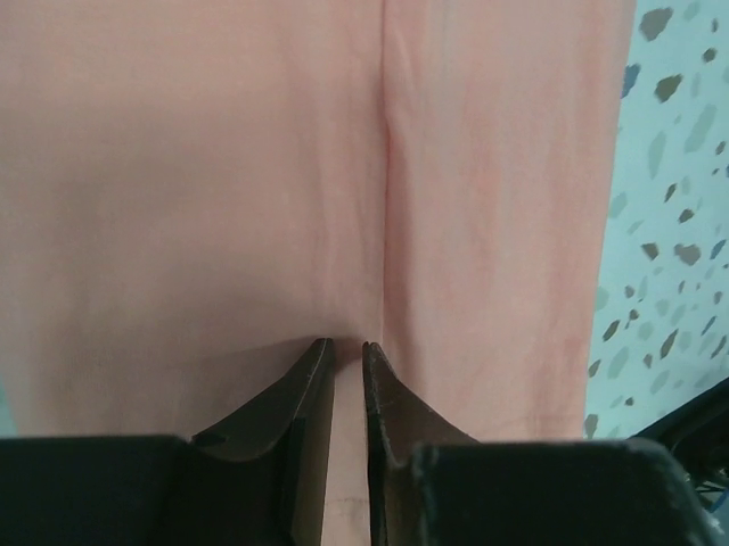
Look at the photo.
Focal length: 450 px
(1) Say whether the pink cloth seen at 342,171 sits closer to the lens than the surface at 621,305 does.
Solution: Yep.
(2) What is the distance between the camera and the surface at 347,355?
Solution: Roughly 15.9 cm.
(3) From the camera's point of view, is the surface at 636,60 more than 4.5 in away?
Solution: Yep.
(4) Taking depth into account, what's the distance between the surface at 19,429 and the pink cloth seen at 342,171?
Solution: Roughly 11.2 cm.
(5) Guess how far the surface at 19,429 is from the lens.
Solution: Roughly 11.5 cm.
